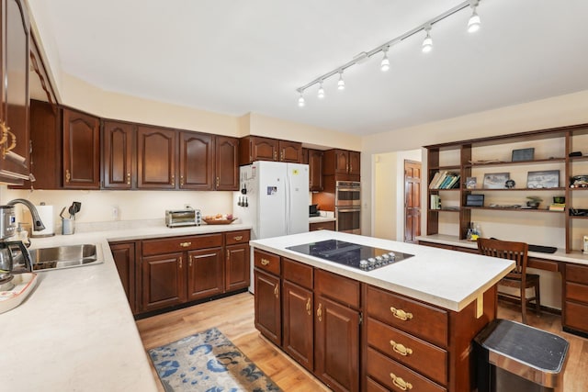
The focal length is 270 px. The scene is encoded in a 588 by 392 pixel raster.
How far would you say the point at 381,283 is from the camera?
4.73ft

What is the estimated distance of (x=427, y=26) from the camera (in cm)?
175

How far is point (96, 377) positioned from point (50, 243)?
91.6 inches

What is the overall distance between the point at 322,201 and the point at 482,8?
3.71m

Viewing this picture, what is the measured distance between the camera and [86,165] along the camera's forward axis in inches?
108

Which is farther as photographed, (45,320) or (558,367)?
(558,367)

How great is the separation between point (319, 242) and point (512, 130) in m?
3.01

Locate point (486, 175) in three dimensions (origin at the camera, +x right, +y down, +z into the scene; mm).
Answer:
(2606, -274, 3619)

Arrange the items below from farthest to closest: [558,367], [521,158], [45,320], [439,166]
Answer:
[439,166], [521,158], [558,367], [45,320]

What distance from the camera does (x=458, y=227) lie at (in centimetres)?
388

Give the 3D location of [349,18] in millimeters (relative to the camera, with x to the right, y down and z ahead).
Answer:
(357, -1139, 1718)

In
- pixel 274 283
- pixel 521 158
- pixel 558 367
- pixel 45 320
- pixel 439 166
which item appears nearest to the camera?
pixel 45 320

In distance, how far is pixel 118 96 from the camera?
304 cm

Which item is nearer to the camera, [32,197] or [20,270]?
[20,270]

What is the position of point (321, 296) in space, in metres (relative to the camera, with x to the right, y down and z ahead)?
(0.19, 0.70, 1.84)

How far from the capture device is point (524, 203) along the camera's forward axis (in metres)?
3.33

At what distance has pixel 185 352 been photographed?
232 centimetres

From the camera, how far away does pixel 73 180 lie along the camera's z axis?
2.65 meters

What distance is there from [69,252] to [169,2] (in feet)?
7.05

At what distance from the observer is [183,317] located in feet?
9.76

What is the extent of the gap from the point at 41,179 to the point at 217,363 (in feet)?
7.51

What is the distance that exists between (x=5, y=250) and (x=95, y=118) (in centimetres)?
197
